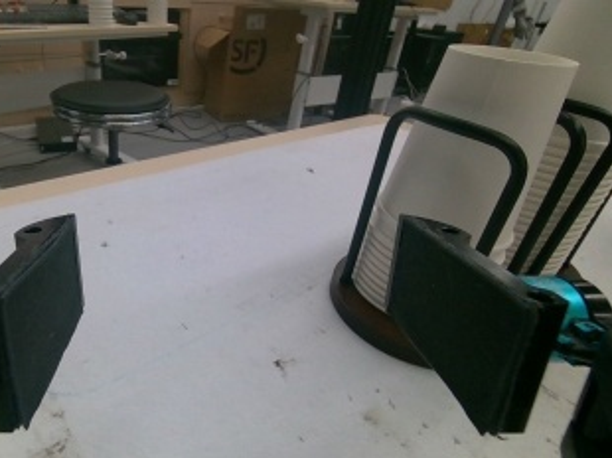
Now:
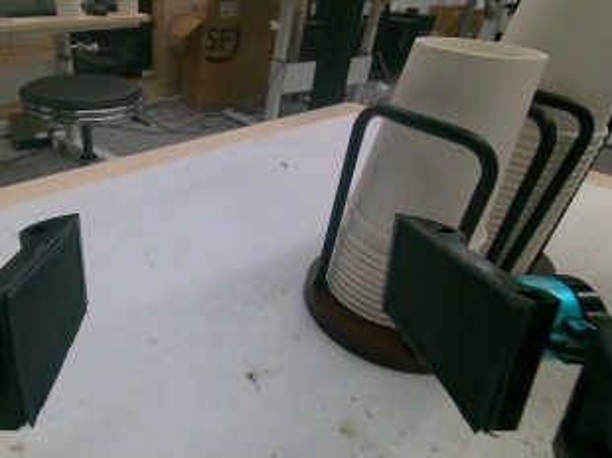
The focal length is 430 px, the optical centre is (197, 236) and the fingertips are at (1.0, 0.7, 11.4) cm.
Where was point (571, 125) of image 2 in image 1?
[601, 133]
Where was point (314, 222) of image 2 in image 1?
[341, 225]
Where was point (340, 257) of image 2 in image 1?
[368, 256]
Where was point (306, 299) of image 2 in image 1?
[332, 296]
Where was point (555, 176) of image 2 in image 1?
[584, 184]
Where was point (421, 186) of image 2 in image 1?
[449, 187]
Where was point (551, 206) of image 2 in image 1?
[580, 213]
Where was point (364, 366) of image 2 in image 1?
[388, 360]
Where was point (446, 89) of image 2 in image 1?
[476, 94]
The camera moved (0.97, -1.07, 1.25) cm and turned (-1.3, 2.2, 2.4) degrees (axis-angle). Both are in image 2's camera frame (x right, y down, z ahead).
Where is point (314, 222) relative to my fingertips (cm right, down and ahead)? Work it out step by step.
Match in image 1: (341, 225)
Lens distortion: small
With the camera's turn undone = (341, 225) rotated by (1.3, -2.2, -2.4) degrees = (322, 210)
Shift in y = 210 - 222 = -12 px
Pixels from centre = 210 - 236 = -26 px
Depth = (focal length · move down - pixels from centre · move ahead) / shift = (430 · (-1.07) - (-26) · 1.25) / (-12) = (-460.1 - (-32.5)) / (-12) = -427.6 / (-12) = 35.6 cm
Right of the camera = (x - centre x) · depth / focal length = (314 - 197) · 35.6 / 430 = 9.7 cm
Down from the camera = (y - centre y) · depth / focal length = (222 - 236) · 35.6 / 430 = -1.2 cm
From the fingertips = (right, down, depth) - fingertips = (9.7, -1.2, 35.6) - (1.0, 0.7, 11.4) = (8.7, -1.9, 24.2) cm
If I closed now, would that point be between the fingertips? no
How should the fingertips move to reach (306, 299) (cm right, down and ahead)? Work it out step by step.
Match in image 1: (332, 296)
Lens distortion: small
With the camera's turn undone = (332, 296) rotated by (1.3, -2.2, -2.4) degrees = (316, 280)
Shift in y = 280 - 299 = -19 px
Pixels from centre = 280 - 236 = 44 px
Depth = (focal length · move down - pixels from centre · move ahead) / shift = (430 · (-1.07) - 44 · 1.25) / (-19) = (-460.1 - 55) / (-19) = -515.1 / (-19) = 27.1 cm
Right of the camera = (x - centre x) · depth / focal length = (306 - 197) · 27.1 / 430 = 6.9 cm
Down from the camera = (y - centre y) · depth / focal length = (299 - 236) · 27.1 / 430 = 4.0 cm
From the fingertips = (right, down, depth) - fingertips = (6.9, 4.0, 27.1) - (1.0, 0.7, 11.4) = (5.9, 3.3, 15.7) cm
If I closed now, would that point be between the fingertips? no
